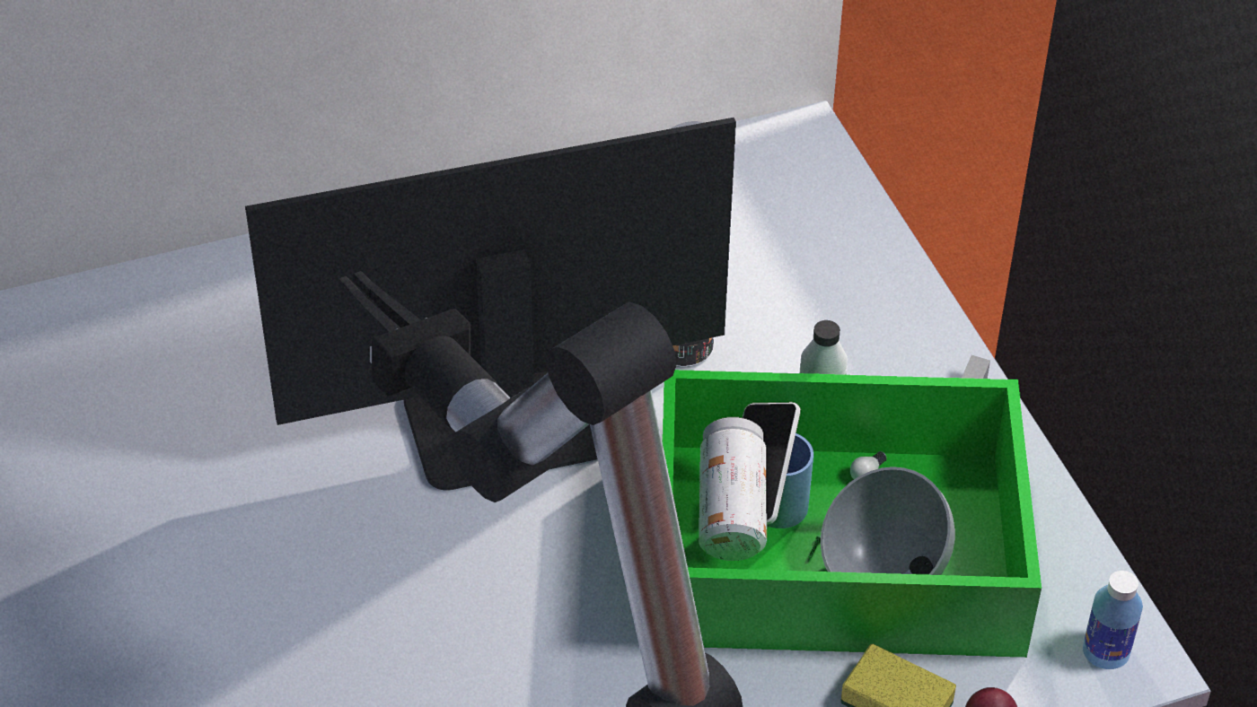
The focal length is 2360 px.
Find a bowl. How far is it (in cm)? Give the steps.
Location: (887, 524)
Edge pixels: (825, 518), (953, 522)
Apparent span = sqrt((953 - 825)^2 + (522 - 518)^2) = 128 px
Physical span ≈ 14.1 cm
Depth = focal length * physical span / apparent span = 2360 * 14.1 / 128 = 260.0 cm
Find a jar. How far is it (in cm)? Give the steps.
Location: (733, 490)
Edge pixels: (732, 417), (732, 560)
Apparent span = 560 - 417 = 143 px
Physical span ≈ 15.7 cm
Depth = focal length * physical span / apparent span = 2360 * 15.7 / 143 = 259.1 cm
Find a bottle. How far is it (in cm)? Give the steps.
Location: (1113, 622)
Edge pixels: (1090, 613), (1138, 625)
Apparent span = sqrt((1138 - 1090)^2 + (625 - 613)^2) = 49 px
Physical span ≈ 5.1 cm
Depth = focal length * physical span / apparent span = 2360 * 5.1 / 49 = 245.6 cm
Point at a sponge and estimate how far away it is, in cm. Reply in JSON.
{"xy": [894, 683], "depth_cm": 248.2}
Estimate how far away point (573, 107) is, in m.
3.047
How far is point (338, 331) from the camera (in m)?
2.590
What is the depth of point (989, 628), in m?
2.513
